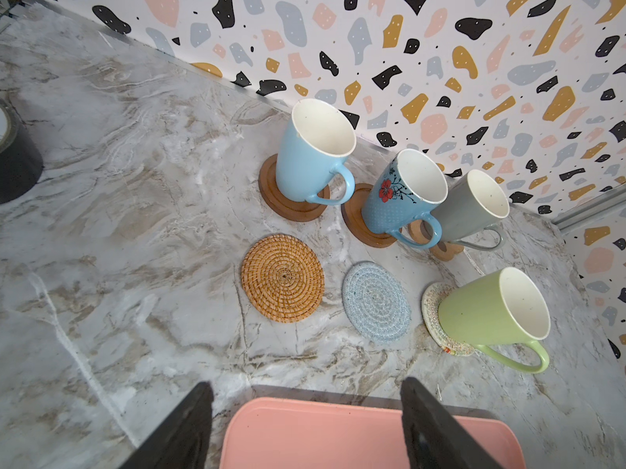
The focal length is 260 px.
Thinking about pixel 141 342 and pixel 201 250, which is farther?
pixel 201 250

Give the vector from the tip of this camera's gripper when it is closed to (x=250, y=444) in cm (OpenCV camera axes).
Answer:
(-5.5, 12.8, 14.4)

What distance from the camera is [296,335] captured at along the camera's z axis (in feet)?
0.989

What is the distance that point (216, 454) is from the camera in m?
0.224

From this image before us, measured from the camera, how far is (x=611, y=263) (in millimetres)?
642

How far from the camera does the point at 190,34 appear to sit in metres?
0.421

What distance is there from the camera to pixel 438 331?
38.1cm

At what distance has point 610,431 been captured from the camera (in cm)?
44.3

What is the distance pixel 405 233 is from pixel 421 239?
3.2 cm

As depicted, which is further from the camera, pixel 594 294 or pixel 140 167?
pixel 594 294

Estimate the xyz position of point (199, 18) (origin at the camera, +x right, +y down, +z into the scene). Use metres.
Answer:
(-0.171, -0.301, 0.404)

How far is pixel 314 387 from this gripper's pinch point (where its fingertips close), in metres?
0.218

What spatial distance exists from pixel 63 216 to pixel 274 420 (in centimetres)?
28.7

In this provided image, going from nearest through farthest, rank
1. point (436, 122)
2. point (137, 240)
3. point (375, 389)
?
point (137, 240), point (375, 389), point (436, 122)

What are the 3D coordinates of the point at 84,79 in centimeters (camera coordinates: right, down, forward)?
(-29.5, -18.6, 34.0)

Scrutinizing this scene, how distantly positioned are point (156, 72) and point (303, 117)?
24.6 cm

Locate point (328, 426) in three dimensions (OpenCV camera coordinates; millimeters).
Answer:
(16, 189, 270)

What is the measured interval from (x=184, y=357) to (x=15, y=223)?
19.9 centimetres

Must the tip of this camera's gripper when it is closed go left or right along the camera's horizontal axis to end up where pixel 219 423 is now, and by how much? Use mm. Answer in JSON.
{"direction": "left", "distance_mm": 84}

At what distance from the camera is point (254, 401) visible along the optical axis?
0.796ft

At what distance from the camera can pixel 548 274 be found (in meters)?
0.583

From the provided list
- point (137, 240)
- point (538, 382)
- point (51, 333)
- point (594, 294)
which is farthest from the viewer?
point (594, 294)

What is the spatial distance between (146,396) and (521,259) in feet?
2.246

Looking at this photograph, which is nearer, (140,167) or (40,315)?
(40,315)

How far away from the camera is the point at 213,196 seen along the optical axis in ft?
1.111

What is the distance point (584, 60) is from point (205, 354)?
0.674 m

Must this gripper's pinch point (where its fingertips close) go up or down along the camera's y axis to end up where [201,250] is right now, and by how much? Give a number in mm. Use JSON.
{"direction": "up", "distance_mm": 37}
